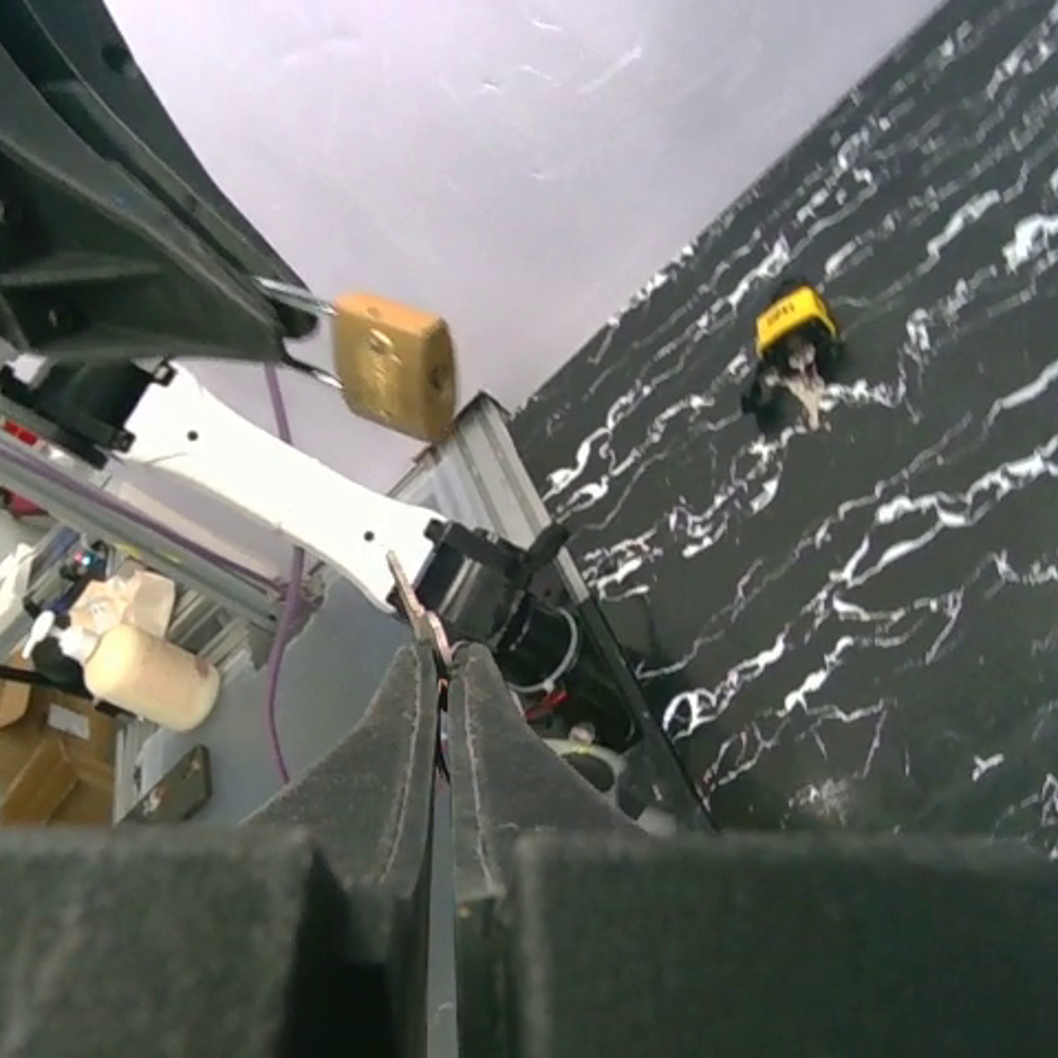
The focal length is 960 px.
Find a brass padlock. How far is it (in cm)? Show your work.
Position in the image: (395, 353)
Edge pixels: (392, 300), (392, 428)
Size in pixels = 428 - 300 = 128 px
Physical size: about 2.8 cm
Distance = focal length * physical size / size in pixels = 960 * 2.8 / 128 = 21.0 cm
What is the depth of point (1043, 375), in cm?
52.7
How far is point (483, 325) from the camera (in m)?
0.86
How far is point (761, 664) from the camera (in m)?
0.56
